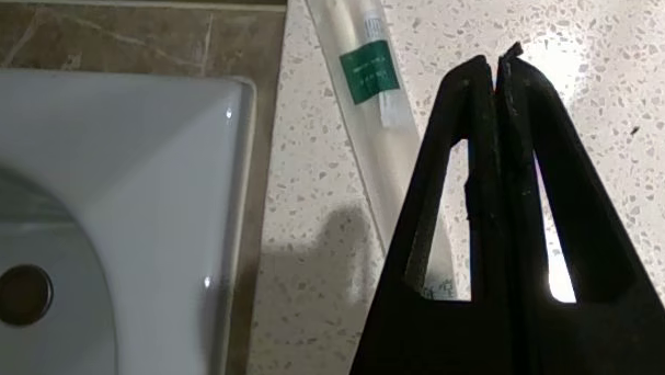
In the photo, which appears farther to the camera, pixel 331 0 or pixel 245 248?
pixel 245 248

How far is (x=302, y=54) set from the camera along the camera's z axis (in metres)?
0.384

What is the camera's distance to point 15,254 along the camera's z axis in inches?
41.65

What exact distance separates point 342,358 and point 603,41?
21.2cm

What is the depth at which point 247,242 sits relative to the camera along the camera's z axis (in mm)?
620

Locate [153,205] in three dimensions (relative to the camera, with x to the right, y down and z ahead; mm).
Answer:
(-145, 13, 620)

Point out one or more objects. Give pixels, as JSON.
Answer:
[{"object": "long clear packet", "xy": [370, 75]}]

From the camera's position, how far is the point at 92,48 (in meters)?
0.680

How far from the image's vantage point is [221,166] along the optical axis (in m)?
0.618

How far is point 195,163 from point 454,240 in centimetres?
32.7

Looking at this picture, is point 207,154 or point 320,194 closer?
point 320,194

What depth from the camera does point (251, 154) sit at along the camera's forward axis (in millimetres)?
638

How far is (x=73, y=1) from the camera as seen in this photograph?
69.2 centimetres

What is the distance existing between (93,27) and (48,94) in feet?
0.258

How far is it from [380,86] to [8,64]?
462mm

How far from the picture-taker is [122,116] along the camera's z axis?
0.639 metres

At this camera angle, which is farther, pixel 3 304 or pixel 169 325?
pixel 3 304

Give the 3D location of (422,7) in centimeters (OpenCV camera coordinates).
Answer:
(4.9, -9.9, 38.0)
